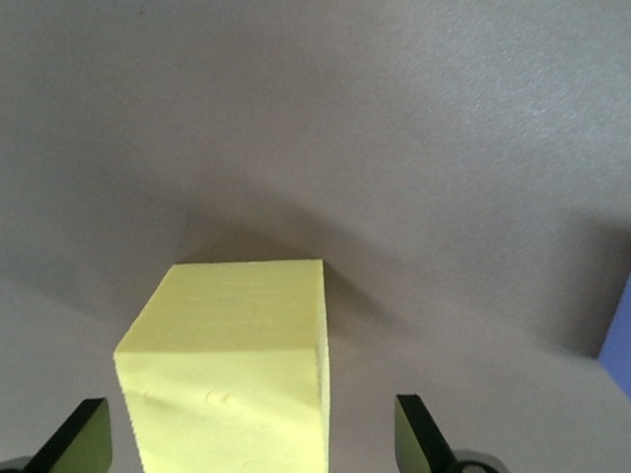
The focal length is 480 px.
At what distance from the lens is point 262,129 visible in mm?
175

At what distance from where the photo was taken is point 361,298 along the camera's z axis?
0.200 m

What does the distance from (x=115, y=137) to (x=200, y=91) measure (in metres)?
0.038

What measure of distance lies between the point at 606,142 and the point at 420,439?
0.123 meters

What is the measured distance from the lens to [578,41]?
16.1 cm

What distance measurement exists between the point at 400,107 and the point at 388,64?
16 millimetres

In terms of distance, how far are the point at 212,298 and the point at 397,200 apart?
0.077 meters

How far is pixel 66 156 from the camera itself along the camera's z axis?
0.180 meters

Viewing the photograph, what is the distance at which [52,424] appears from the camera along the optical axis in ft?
0.763

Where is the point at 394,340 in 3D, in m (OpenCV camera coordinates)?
(0.033, 0.044, 0.207)

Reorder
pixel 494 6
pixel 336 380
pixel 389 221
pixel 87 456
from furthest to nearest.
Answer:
pixel 336 380
pixel 389 221
pixel 494 6
pixel 87 456

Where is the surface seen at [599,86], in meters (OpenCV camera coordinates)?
(0.095, -0.050, 0.166)

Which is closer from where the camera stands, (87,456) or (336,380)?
(87,456)

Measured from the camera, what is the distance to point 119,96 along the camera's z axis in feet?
0.561

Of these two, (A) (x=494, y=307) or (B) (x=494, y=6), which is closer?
(B) (x=494, y=6)

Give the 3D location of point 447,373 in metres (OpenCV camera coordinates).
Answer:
(0.056, 0.059, 0.212)

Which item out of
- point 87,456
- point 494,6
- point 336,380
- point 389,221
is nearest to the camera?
point 87,456

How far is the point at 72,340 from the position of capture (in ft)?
0.697

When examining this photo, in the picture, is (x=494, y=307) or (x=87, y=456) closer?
(x=87, y=456)

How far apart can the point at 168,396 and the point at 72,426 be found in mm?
29

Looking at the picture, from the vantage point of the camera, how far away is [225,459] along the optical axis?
0.157m

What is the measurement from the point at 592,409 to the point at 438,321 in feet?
0.271

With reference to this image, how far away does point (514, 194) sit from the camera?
181 mm
